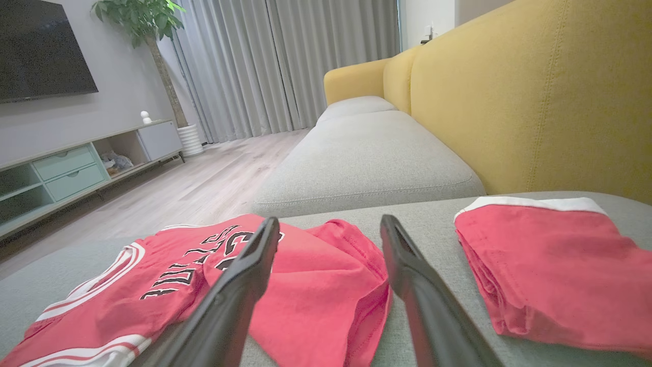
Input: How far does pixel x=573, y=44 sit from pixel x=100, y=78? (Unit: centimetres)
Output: About 326.7 cm, straight-line.
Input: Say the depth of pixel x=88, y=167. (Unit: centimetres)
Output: Around 182.4 cm.
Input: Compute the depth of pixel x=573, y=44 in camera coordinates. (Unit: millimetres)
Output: The camera is 373 mm from pixel x=573, y=44.
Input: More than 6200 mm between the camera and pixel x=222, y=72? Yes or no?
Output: No
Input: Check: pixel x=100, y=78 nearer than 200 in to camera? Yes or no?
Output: Yes
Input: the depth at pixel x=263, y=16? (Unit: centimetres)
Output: 302.0 cm, roughly.
